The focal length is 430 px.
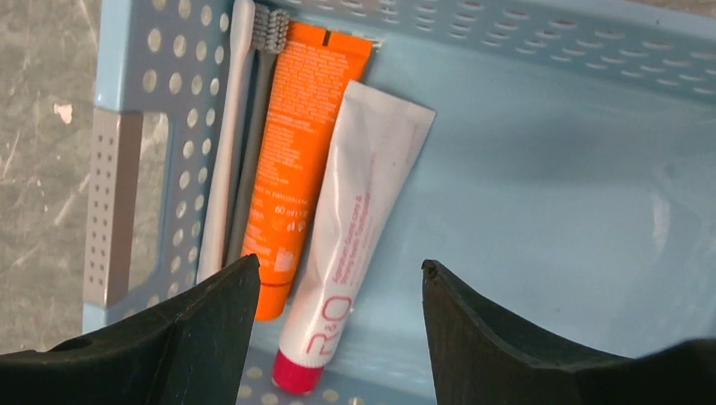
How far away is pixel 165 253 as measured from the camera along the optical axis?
0.201 metres

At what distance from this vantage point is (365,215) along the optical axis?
20.4 cm

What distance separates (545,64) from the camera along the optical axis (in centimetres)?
20.1

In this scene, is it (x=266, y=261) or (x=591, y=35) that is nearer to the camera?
(x=591, y=35)

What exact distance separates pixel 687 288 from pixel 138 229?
0.300 metres

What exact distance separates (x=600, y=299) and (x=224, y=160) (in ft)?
0.673

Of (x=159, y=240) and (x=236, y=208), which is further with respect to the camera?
(x=236, y=208)

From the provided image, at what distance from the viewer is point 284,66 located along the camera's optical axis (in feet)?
0.682

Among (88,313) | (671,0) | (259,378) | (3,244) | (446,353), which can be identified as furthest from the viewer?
(3,244)

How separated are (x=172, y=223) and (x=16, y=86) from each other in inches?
5.60

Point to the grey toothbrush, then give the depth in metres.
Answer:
(255, 134), 0.219 metres

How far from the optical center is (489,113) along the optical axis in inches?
8.32

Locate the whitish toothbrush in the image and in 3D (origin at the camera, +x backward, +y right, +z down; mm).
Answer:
(226, 140), at (-209, -64, -30)

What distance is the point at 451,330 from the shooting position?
0.100 meters

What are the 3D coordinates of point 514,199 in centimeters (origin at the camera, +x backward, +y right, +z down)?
(-21.9, 7.9, -0.1)

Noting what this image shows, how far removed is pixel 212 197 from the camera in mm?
216

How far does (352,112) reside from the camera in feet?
0.644

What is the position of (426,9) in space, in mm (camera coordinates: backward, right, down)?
(-159, 25, -70)

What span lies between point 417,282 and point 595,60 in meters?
0.133
